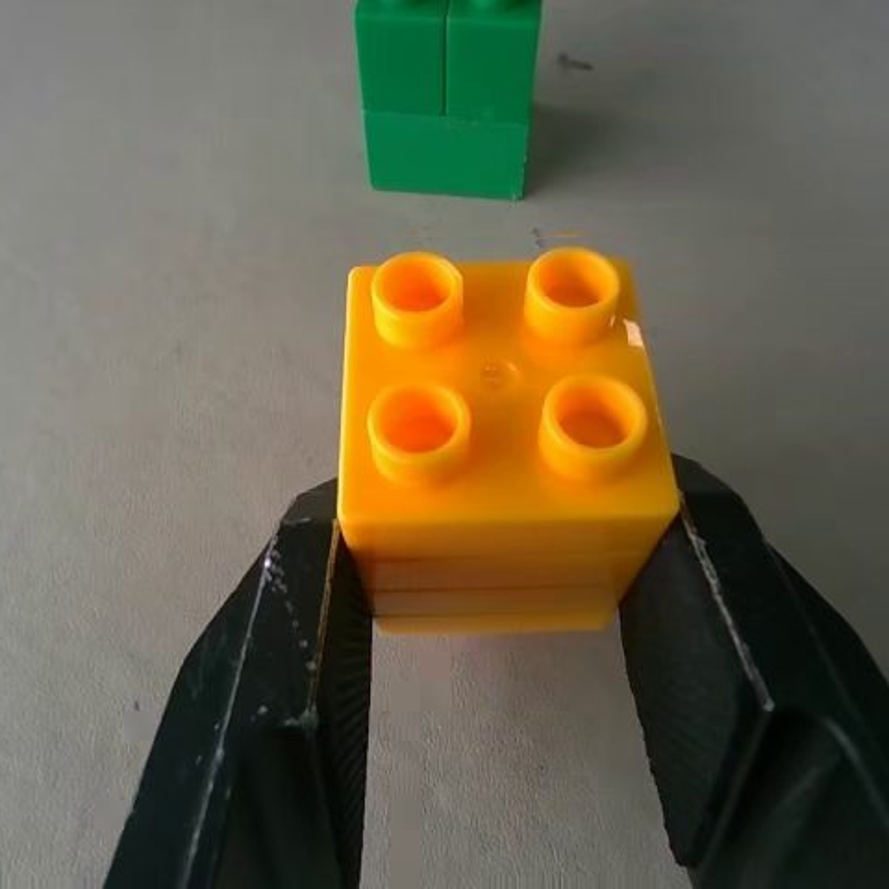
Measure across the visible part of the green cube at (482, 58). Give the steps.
Actual span ~ 1.5 cm
Opposite edges: (447, 57), (534, 61)
Span in pixels = sqrt((534 - 447)**2 + (61 - 57)**2) = 87 px
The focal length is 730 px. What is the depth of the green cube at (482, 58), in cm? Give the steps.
Depth = focal length * actual span / span in pixels = 730 * 1.5 / 87 = 12.6 cm
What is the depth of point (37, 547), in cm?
11.0
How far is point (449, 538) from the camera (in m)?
0.074
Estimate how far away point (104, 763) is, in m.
0.093
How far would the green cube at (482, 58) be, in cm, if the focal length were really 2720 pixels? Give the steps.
Depth = focal length * actual span / span in pixels = 2720 * 1.5 / 87 = 46.9 cm
